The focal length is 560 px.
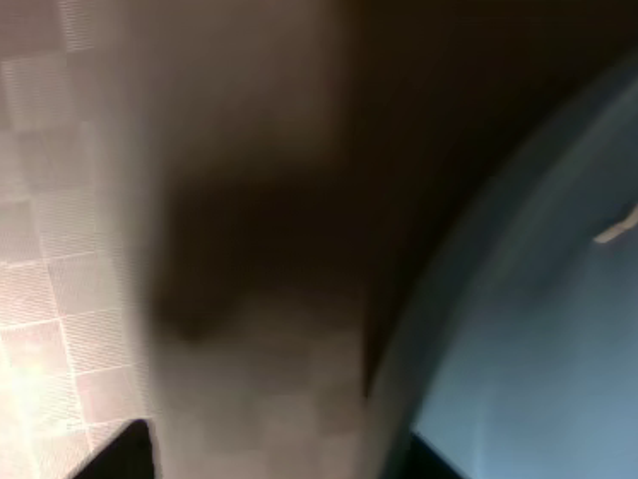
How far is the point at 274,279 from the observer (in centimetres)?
11.4

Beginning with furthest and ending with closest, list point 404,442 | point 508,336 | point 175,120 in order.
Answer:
point 508,336 > point 175,120 > point 404,442

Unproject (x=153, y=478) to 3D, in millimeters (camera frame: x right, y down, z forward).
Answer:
(-27, 39, 87)

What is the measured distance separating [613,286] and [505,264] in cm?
2.7

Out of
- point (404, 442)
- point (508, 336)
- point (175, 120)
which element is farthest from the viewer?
point (508, 336)

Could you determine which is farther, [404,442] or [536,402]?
[536,402]

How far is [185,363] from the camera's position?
0.373ft

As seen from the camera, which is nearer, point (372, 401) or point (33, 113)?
point (33, 113)

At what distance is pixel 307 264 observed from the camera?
0.115 metres

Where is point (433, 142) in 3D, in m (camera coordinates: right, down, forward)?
(0.023, -0.019, 0.117)

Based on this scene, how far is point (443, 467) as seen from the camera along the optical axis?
2.92 inches

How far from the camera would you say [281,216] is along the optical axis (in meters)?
0.112

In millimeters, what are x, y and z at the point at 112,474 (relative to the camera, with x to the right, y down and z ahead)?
(-27, 30, 68)

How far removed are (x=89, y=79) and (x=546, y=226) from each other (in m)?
0.098

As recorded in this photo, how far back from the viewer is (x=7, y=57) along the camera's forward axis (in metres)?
0.096

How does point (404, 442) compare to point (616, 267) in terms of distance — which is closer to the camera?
point (404, 442)

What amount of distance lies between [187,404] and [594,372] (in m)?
0.093

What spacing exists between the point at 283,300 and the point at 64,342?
0.150 ft

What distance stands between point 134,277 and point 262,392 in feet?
0.122

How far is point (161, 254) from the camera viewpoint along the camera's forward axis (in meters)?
0.108

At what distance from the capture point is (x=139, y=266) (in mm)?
108

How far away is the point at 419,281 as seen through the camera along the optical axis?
123 millimetres
